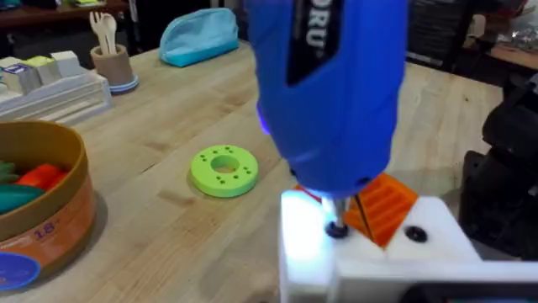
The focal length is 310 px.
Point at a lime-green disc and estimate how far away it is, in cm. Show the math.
Location: (224, 164)
Opposite edges: (190, 168), (257, 174)
Size in the image = √((257 - 190)² + (174 - 168)²) = 67 px
True size ≈ 8.7 cm
Distance from the camera = focal length · true size / size in the image = 310 · 8.7 / 67 = 40.3 cm
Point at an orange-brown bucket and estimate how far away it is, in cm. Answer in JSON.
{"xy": [45, 228], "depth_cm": 24.6}
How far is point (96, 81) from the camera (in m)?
0.488
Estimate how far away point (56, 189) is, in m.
0.242
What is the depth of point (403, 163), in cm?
48.0
